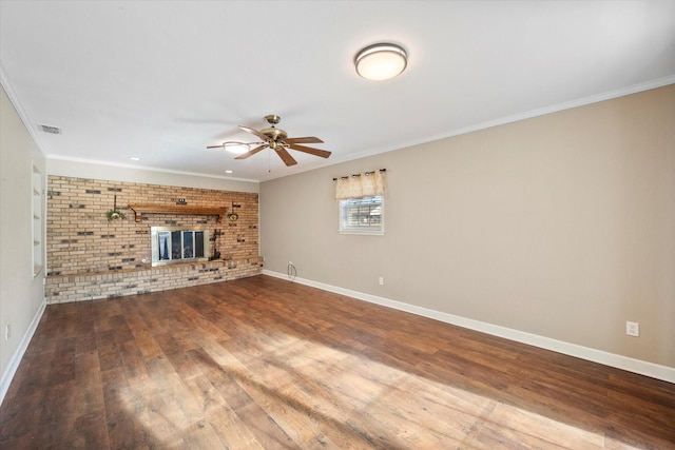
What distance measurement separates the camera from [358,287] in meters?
4.66

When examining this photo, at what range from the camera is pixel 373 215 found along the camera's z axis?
448 centimetres

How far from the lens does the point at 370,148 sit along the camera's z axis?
4219 mm

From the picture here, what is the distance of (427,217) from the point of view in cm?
376

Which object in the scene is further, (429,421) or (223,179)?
(223,179)

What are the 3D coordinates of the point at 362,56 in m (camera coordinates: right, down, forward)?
(0.17, -1.15, 1.85)

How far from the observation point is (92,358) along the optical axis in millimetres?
2615

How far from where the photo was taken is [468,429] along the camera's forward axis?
68.4 inches

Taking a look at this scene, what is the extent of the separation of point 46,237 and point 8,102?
10.0 feet

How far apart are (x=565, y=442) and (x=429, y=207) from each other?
2.61 metres

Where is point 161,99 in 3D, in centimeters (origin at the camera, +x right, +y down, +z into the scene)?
(-163, -117, 252)

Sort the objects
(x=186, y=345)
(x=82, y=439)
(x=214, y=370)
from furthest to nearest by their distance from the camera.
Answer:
(x=186, y=345) > (x=214, y=370) > (x=82, y=439)

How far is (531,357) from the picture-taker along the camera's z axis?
8.63 feet

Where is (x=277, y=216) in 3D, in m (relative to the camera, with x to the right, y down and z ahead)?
(-1.41, -0.20, 6.42)

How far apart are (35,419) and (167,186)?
4.63 metres

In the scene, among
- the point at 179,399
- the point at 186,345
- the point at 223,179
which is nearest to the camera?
the point at 179,399

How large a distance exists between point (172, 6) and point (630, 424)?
3764mm

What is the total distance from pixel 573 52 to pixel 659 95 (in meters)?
1.14

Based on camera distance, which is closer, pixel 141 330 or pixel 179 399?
pixel 179 399

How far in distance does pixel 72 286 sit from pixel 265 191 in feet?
12.9

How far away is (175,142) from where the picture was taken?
12.5 feet

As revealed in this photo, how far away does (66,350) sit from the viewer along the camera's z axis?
9.14 ft

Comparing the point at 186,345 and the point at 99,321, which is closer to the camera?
the point at 186,345
